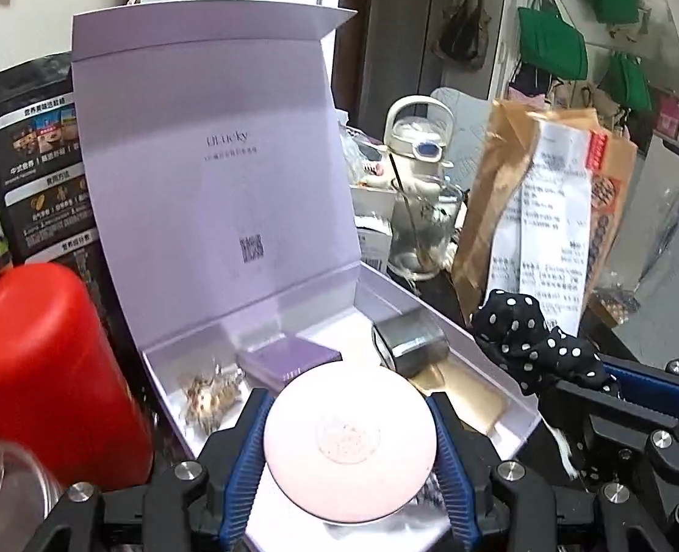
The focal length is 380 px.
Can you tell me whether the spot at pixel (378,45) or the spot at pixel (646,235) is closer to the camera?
That's the spot at pixel (646,235).
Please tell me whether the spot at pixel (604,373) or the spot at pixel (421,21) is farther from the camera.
I'd go with the spot at pixel (421,21).
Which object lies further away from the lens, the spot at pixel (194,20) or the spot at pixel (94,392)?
That would be the spot at pixel (194,20).
